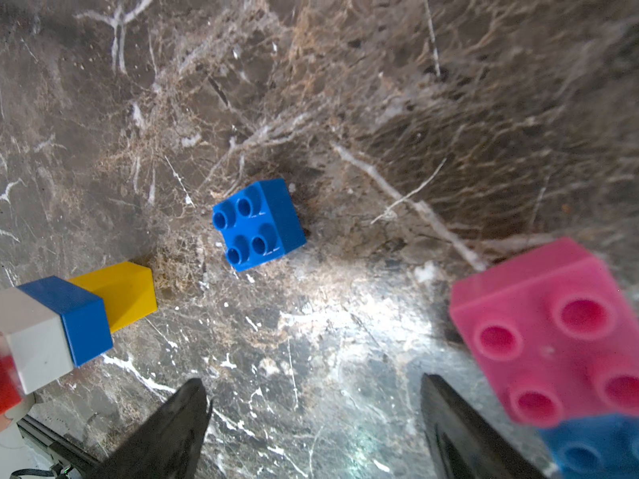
**how far away is the pink brick seen at (561, 332) from the camera in this shot
(in m)**
Depth: 0.060 m.

**Along the viewing direction, how far away is the light blue brick seen at (615, 444) in m?**
The depth is 0.076 m.

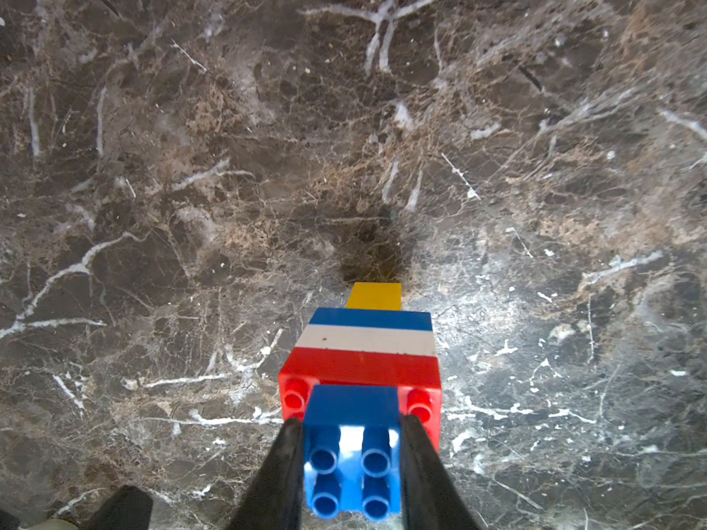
**how far away is the small blue brick seen at (349, 405) from the camera in this shot
(in m)**
Depth: 0.098 m.

**Along the viewing direction, how far away is the spot at pixel (172, 268) in m?**
The depth is 0.223 m.

